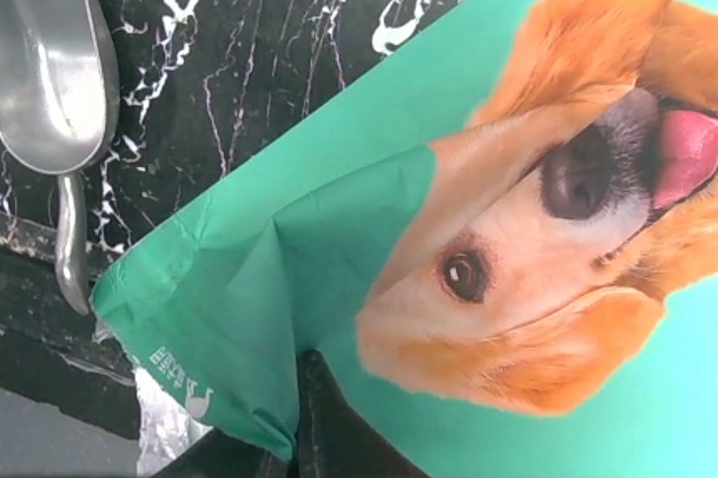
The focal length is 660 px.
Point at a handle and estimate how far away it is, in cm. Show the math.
Position in the image: (70, 251)
Edges: (68, 174), (73, 308)
Size in pixels = sqrt((73 - 68)^2 + (308 - 174)^2) = 134 px
Real size: about 8.6 cm
Distance = focal length * real size / size in pixels = 660 * 8.6 / 134 = 42.4 cm
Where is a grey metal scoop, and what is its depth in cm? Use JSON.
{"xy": [52, 59], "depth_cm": 41.1}
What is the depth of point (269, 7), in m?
0.369
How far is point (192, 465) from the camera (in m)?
0.083
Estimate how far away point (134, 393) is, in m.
0.499
